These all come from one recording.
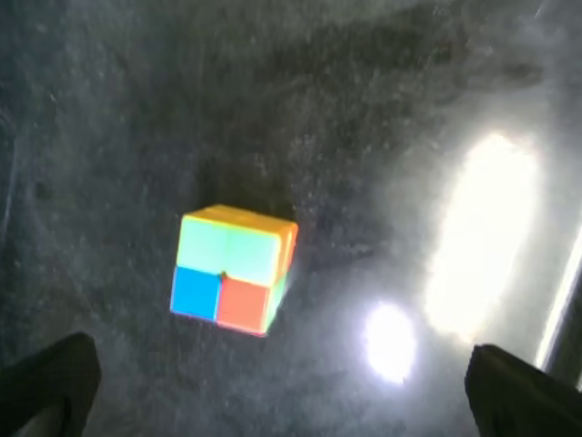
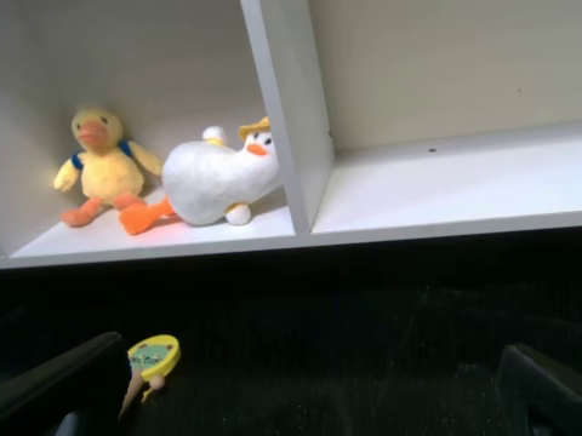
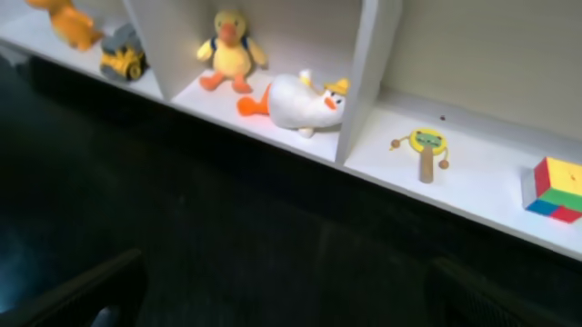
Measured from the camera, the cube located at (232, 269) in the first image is 20cm away.
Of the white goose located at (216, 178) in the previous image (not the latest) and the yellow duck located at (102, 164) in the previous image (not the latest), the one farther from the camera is the yellow duck.
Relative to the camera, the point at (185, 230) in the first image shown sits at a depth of 20cm.
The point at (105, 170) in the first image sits 27cm from the camera.
